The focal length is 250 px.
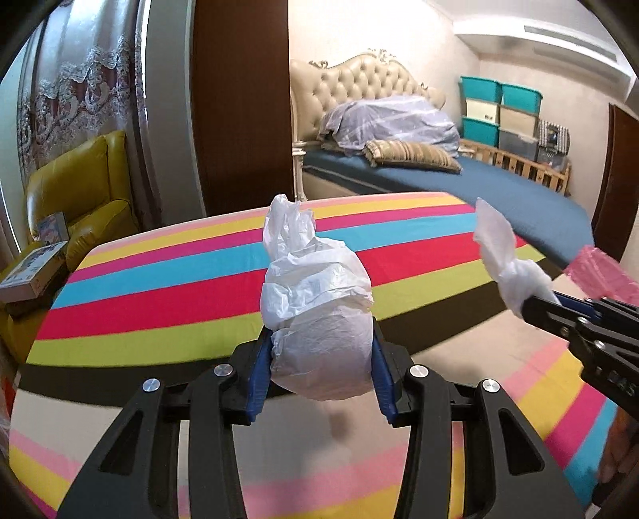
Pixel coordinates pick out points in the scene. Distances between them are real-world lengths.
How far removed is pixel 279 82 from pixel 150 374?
0.701 metres

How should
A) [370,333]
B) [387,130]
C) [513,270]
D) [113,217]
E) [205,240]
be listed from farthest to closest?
[387,130] → [113,217] → [205,240] → [513,270] → [370,333]

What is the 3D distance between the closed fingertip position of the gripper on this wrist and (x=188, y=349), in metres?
0.131

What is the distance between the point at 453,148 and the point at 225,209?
2037mm

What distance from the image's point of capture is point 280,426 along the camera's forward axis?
13.3cm

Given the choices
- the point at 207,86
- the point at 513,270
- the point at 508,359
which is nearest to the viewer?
the point at 513,270

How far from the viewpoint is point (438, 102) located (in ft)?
7.263

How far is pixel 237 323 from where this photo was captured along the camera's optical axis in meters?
0.209

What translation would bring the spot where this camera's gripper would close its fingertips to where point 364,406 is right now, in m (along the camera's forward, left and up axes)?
(0.014, -0.029, -0.062)

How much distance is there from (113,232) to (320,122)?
5.262ft

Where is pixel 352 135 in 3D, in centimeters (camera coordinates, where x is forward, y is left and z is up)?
(146.9, -20.5, 84.7)

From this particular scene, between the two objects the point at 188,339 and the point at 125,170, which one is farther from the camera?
the point at 125,170

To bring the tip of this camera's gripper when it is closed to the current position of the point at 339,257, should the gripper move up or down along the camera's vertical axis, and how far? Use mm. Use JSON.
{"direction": "up", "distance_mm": 37}

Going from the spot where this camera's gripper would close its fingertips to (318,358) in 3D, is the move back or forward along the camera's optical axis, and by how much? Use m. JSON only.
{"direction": "back", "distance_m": 0.037}

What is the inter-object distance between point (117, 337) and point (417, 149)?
4.790 feet

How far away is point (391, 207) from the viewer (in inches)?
16.90

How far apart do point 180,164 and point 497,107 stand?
11.606 ft

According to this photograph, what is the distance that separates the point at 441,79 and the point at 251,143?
10.239 feet

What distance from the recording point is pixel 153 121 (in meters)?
0.971

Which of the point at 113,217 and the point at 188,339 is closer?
the point at 188,339

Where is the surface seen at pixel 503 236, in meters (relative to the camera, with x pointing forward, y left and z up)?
(0.146, -0.135, 0.020)

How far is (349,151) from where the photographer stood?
148.0 cm

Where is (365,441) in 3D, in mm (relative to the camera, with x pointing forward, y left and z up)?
(123, -27, -111)

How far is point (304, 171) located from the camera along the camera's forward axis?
5.992ft

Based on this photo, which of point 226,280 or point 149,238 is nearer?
point 226,280

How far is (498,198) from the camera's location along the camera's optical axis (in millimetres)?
916

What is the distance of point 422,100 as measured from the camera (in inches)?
66.36
